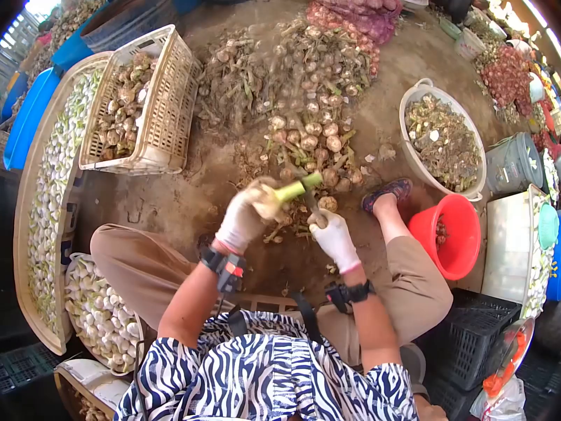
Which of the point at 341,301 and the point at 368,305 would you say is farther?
the point at 341,301

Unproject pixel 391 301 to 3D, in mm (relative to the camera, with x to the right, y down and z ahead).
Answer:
(250, 202, 402)

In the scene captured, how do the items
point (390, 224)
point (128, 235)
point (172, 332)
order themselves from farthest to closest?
point (390, 224) > point (128, 235) > point (172, 332)

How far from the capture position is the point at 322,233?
42.0 cm

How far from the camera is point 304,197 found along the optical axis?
77.6cm

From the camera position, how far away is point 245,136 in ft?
2.593

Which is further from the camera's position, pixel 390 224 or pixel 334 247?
pixel 390 224

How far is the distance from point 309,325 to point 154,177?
78.8cm

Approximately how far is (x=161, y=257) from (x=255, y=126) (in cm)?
59.0

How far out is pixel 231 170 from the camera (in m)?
0.782

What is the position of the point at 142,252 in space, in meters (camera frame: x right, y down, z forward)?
(-0.294, 0.087, 0.384)

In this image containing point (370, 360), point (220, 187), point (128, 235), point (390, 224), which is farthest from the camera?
point (220, 187)

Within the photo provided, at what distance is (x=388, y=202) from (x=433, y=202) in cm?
33.6

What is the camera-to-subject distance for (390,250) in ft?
1.909

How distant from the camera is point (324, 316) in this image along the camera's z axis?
465mm

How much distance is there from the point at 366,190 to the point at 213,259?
24.94 inches

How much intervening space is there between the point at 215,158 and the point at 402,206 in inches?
29.42

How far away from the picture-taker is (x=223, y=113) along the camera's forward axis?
0.736 meters

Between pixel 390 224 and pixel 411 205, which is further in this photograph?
pixel 411 205

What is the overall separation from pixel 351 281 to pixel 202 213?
1.900ft

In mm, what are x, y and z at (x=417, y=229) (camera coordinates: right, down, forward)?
(490, 63, 654)

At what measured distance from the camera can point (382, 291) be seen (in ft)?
1.498

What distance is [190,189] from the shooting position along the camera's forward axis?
30.61 inches
